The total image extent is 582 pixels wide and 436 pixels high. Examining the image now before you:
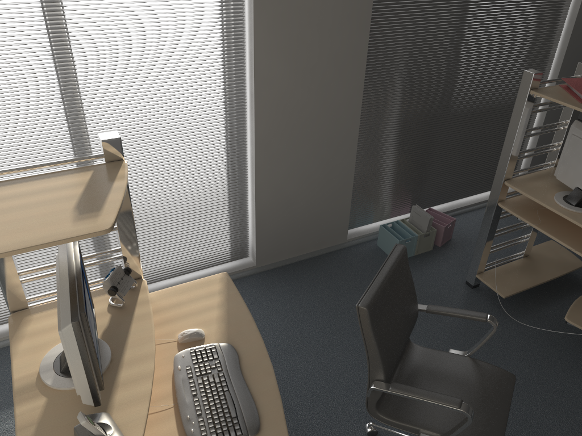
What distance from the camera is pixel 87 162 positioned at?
283 cm

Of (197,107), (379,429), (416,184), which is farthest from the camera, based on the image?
(416,184)

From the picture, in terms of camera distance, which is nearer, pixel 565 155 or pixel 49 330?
pixel 49 330

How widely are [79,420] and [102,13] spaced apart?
80.1 inches

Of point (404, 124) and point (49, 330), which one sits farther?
point (404, 124)

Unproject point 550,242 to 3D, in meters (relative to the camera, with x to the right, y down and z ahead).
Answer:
(2.03, 0.19, 3.95)

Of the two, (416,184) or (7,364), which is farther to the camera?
(416,184)

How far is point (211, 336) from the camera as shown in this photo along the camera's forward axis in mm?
2185

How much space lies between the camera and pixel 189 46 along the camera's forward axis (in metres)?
2.78

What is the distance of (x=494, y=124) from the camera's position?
4294 mm

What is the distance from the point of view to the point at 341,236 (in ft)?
13.1

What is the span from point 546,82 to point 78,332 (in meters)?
2.81

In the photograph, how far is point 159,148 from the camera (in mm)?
3002

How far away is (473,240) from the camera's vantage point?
418 cm

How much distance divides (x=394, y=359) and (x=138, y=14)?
209cm

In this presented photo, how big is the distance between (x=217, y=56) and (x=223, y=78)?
152 millimetres

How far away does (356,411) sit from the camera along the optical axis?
9.00 ft

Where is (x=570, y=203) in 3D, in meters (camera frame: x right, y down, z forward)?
(1.62, -0.08, 2.93)

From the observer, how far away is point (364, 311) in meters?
1.92

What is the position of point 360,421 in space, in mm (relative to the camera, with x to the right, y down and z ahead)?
(368, 1087, 2689)

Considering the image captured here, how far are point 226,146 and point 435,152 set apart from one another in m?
1.84

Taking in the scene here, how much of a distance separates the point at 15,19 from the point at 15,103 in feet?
1.30

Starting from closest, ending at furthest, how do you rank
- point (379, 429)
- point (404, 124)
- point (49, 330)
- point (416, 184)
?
1. point (49, 330)
2. point (379, 429)
3. point (404, 124)
4. point (416, 184)
